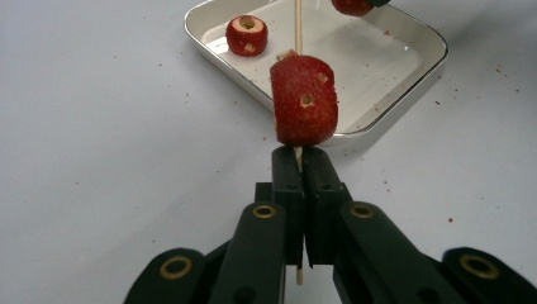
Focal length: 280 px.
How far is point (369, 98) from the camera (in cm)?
18.3
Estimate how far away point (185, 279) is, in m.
0.052
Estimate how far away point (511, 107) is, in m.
0.195
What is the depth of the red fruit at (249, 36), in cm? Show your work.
Real size: about 2.8 cm
Edge pixels: (226, 36), (267, 36)
Size in the image = 267 - 226 = 41 px
Depth = focal length * real size / size in the image = 280 * 2.8 / 41 = 19.1 cm
